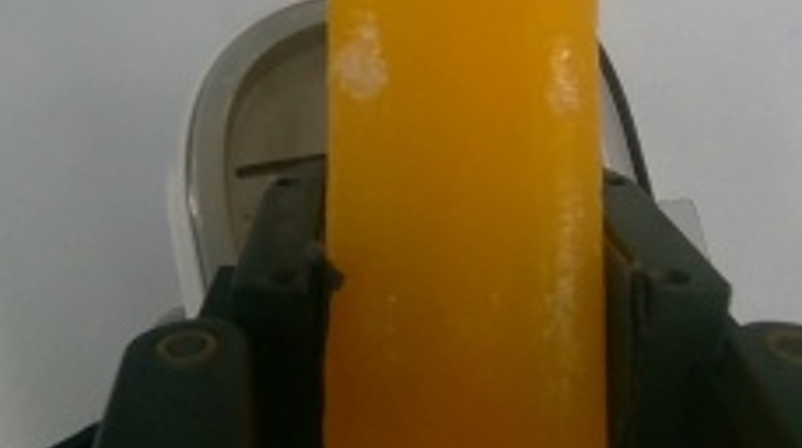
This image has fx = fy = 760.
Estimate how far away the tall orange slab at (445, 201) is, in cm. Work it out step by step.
Real span ≈ 2.9 cm
Opposite edges: (327, 201), (604, 201)
Apparent span = 604 - 327 = 277 px
Depth = focal length · real span / apparent span = 760 · 2.9 / 277 = 8.0 cm
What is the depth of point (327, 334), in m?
0.080
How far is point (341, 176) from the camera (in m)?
0.081
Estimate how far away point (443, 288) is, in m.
0.079
